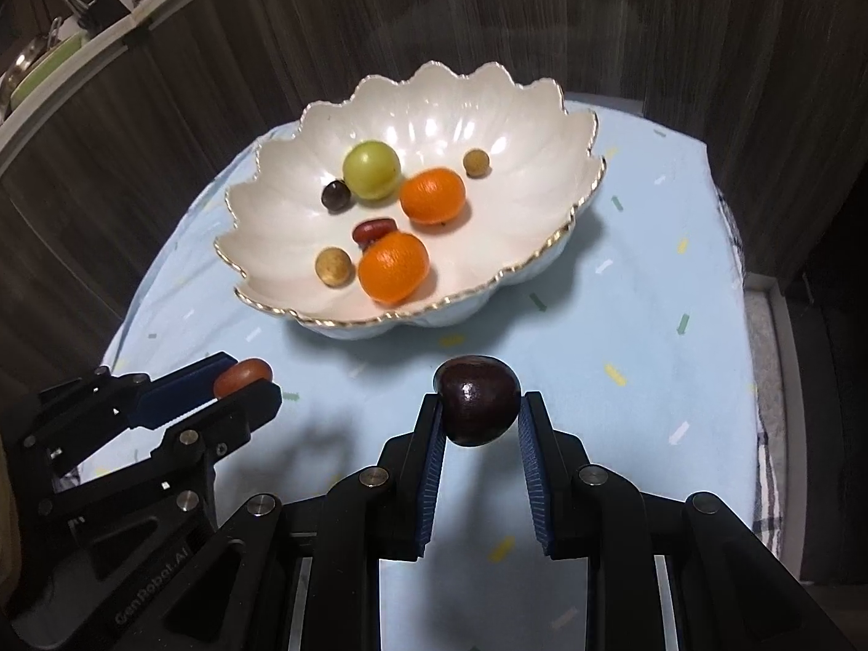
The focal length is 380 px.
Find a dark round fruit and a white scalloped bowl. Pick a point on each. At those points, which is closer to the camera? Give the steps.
Dark round fruit: pixel (477, 391), depth ≈ 11.4 cm
White scalloped bowl: pixel (514, 224), depth ≈ 27.0 cm
Compare the depths: 11.4 < 27.0
Closer: dark round fruit
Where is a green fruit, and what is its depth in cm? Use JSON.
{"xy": [371, 168], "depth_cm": 27.5}
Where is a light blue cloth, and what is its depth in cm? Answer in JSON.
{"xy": [658, 404], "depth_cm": 19.0}
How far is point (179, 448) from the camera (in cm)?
8.4
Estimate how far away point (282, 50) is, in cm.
48.0
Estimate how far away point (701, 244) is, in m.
0.242
